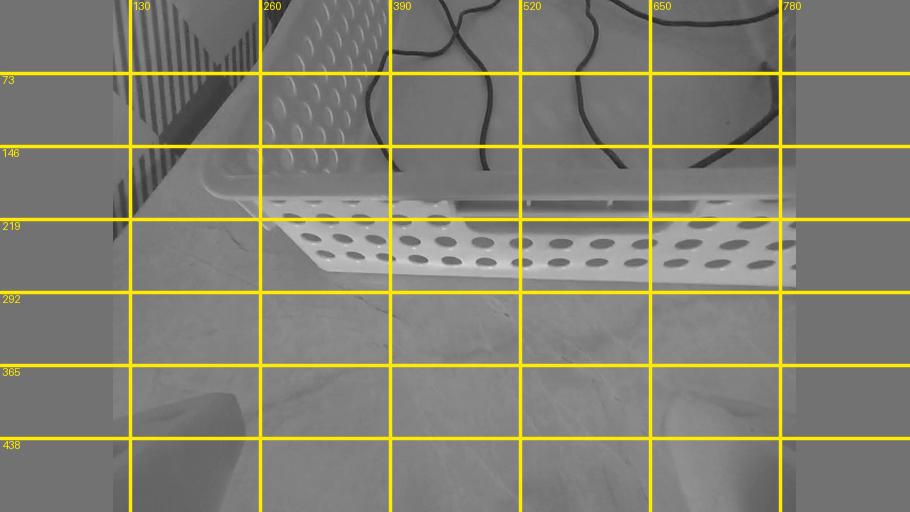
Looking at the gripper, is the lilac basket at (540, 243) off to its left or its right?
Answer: right
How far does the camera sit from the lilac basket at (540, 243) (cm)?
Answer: 15.6 cm
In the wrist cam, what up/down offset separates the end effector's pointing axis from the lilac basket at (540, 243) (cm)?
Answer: up: 0.8 cm
